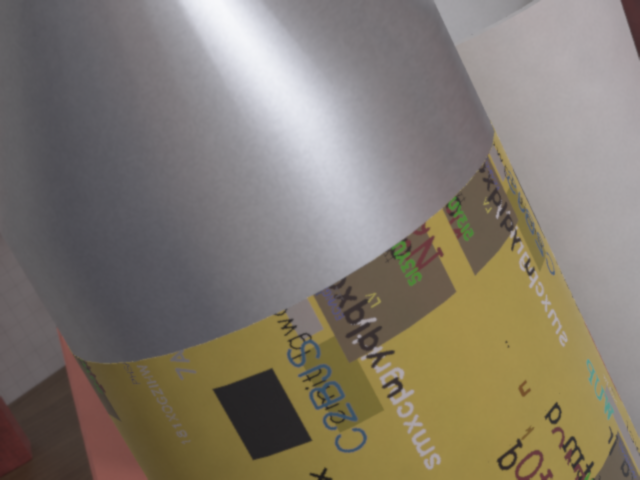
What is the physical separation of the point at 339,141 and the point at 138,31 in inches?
1.11

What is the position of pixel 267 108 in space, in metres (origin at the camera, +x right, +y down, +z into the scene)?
(-0.006, -0.016, 0.172)

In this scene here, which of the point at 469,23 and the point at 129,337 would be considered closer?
the point at 129,337

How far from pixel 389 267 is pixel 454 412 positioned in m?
0.022

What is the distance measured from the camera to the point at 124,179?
17.4 centimetres

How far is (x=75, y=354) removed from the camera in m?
0.199

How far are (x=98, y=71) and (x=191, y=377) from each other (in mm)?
41

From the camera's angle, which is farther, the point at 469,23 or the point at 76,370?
the point at 76,370

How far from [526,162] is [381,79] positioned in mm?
113

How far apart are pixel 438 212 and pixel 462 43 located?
0.100 m

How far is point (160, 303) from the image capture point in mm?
179

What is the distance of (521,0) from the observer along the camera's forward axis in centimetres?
33.1

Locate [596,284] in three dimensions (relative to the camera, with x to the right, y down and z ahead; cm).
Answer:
(5.8, 0.9, 29.7)

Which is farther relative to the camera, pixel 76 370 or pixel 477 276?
pixel 76 370

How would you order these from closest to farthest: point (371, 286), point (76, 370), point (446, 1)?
point (371, 286)
point (446, 1)
point (76, 370)

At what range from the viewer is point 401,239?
179 mm

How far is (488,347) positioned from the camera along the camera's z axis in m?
0.187

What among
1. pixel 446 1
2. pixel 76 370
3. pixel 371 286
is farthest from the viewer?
pixel 76 370

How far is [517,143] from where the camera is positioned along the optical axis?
0.931 feet

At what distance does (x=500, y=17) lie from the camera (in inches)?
13.17

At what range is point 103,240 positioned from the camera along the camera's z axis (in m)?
0.177

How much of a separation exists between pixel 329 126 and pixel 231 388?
3.6cm

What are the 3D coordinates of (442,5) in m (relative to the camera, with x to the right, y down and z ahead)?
(0.029, -0.055, 0.335)
